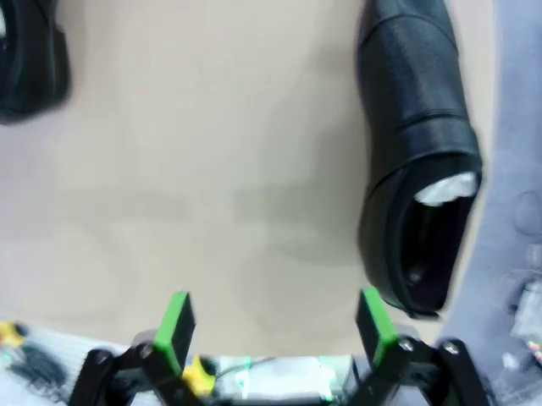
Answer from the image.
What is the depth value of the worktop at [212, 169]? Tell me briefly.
Looks like 250 mm.
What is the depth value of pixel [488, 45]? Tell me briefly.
I'd say 200 mm.
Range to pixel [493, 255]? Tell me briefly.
Somewhere near 1321 mm.
